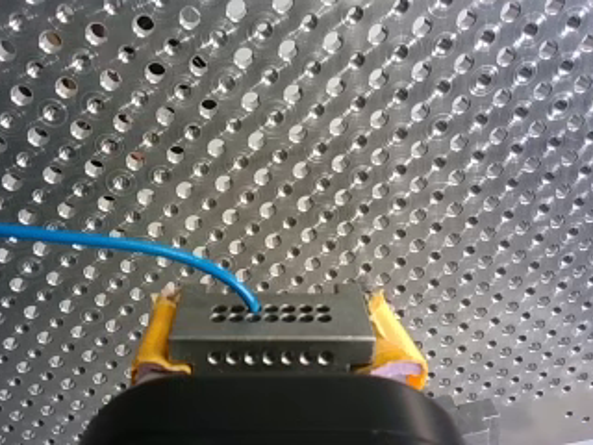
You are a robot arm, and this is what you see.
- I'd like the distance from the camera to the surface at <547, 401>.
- About 415 mm
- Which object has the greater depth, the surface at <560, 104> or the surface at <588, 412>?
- The surface at <588, 412>
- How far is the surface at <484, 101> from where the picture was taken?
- About 280 mm
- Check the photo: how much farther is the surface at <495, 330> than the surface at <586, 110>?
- About 76 mm
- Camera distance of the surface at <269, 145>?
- About 275 mm
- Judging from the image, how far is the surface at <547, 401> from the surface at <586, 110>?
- About 226 mm
